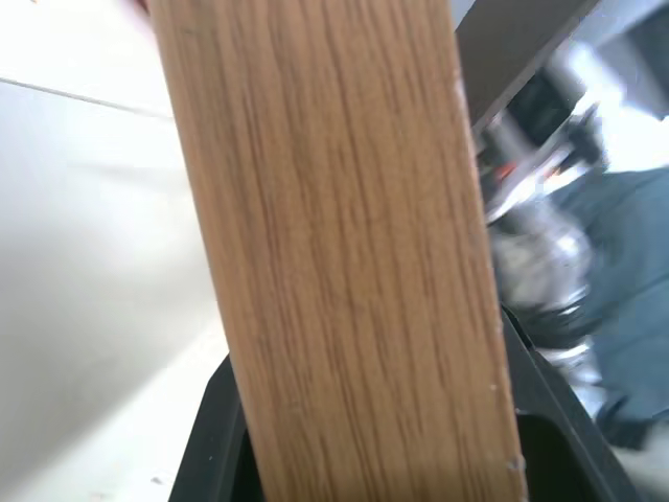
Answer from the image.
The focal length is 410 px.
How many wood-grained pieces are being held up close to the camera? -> One.
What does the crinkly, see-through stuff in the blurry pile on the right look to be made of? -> Clear plastic, it seems.
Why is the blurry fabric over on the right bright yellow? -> It isn't yellow; it's dark blue-grey.
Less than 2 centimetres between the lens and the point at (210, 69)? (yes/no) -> No
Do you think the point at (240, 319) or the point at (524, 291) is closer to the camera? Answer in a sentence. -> Looking at the point at (240, 319) and the point at (524, 291), the camera sits closer to the point at (240, 319).
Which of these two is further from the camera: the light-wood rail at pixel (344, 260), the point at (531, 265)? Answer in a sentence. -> Between the light-wood rail at pixel (344, 260) and the point at (531, 265), the greater distance from the camera belongs to the point at (531, 265).
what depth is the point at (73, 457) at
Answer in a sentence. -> The range from the camera to the point at (73, 457) is 19.6 centimetres.
